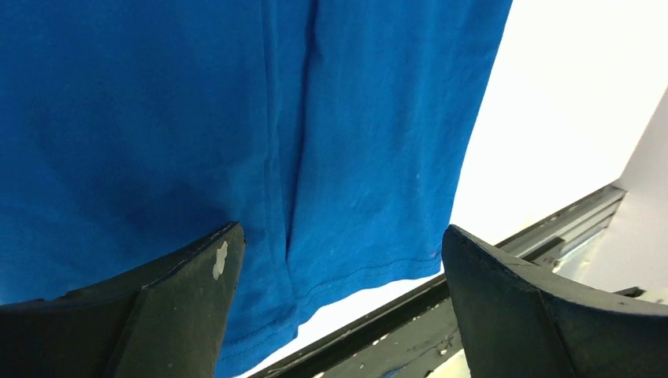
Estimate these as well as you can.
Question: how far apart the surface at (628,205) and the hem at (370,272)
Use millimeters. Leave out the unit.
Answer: 580

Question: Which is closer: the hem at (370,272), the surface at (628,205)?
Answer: hem at (370,272)

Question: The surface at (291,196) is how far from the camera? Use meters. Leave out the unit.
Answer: 0.165

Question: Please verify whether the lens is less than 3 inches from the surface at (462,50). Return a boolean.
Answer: false

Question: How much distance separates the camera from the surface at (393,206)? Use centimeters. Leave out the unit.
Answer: 21.0

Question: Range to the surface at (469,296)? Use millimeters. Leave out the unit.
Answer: 115

